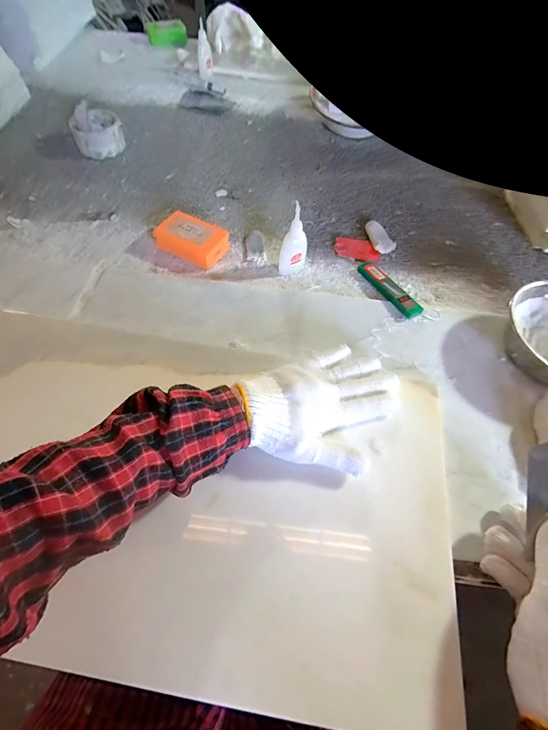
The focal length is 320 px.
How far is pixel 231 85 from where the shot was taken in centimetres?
72.6

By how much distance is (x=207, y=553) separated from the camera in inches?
11.76

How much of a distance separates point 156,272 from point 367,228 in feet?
1.10

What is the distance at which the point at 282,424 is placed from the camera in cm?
29.9

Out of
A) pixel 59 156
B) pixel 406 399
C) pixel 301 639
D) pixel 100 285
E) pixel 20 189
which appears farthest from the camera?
pixel 59 156

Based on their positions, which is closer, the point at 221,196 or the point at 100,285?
the point at 100,285

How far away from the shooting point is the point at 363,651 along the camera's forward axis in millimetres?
262

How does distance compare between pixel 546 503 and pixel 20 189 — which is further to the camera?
pixel 20 189

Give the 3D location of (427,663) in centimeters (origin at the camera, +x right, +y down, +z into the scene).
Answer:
(12.1, 23.5, 25.4)

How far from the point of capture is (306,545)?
302mm

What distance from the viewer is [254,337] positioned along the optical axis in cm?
40.6

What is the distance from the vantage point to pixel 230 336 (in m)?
0.41

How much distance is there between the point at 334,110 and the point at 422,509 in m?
0.71

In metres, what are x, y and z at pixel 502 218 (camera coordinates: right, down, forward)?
(0.403, -0.259, 0.570)

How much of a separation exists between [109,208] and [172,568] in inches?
20.44

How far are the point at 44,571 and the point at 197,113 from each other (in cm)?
81.1

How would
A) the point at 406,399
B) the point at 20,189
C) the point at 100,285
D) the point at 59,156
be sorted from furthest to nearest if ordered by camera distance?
the point at 59,156 > the point at 20,189 > the point at 100,285 > the point at 406,399

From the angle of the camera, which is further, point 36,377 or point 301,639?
point 36,377

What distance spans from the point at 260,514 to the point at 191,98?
0.83 metres

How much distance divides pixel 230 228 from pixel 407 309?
0.987 ft

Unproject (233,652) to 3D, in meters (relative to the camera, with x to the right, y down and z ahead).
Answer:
(-0.033, 0.233, 0.261)

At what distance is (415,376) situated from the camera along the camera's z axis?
1.267 feet

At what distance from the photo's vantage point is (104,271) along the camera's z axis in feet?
1.48
